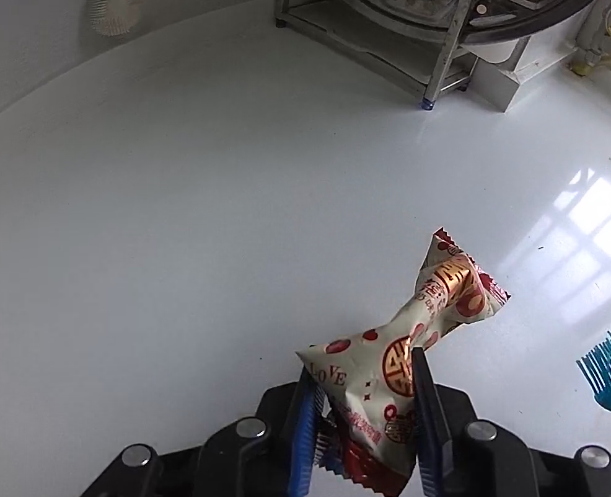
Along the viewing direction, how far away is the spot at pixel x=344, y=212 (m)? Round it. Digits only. 0.25
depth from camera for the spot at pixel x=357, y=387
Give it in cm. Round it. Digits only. 10
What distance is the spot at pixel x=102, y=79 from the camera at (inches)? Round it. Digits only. 12
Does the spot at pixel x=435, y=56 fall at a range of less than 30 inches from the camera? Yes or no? yes
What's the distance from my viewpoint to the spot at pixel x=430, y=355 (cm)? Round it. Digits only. 19
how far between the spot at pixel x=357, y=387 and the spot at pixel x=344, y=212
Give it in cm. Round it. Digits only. 16
